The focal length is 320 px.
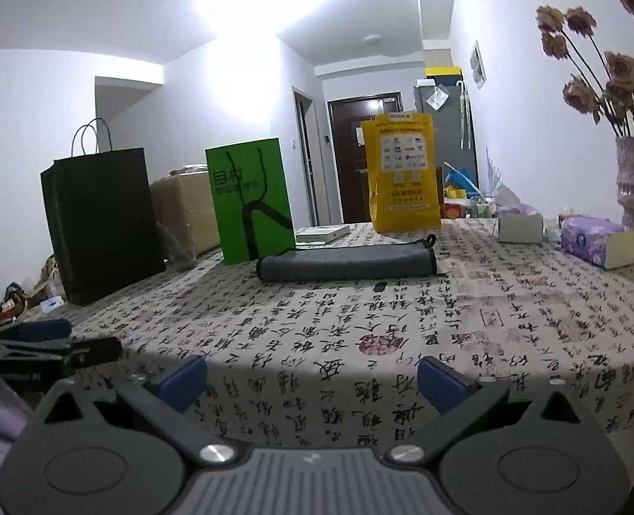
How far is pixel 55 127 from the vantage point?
1.97 metres

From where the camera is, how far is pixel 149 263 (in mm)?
720

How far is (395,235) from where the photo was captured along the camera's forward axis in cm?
79.8

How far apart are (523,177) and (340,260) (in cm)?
159.0

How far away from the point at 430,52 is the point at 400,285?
13.329ft

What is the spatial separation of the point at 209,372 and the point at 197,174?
0.68 metres

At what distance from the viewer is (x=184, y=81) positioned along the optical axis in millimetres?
3164

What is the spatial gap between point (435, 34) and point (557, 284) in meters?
4.00

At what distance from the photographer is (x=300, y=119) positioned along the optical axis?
3955mm

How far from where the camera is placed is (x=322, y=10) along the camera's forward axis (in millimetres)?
2718

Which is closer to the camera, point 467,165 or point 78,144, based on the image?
point 78,144

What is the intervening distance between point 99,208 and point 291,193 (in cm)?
300.9

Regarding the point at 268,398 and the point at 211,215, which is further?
the point at 211,215

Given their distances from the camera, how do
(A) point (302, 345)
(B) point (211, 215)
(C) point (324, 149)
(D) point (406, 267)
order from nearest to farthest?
(A) point (302, 345)
(D) point (406, 267)
(B) point (211, 215)
(C) point (324, 149)

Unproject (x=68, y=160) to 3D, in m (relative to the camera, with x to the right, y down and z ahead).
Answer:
(-0.525, -0.219, 0.516)

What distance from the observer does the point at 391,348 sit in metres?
0.29

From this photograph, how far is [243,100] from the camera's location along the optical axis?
305.4cm

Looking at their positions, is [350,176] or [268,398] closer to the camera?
[268,398]

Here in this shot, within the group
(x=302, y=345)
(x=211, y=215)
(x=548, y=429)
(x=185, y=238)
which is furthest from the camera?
(x=211, y=215)

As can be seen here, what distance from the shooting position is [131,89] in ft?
9.94

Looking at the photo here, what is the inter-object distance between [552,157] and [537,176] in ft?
0.79

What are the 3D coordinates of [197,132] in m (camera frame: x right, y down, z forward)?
(-1.312, -1.414, 3.244)

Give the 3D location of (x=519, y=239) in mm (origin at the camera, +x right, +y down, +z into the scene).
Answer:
(422, -45, 582)
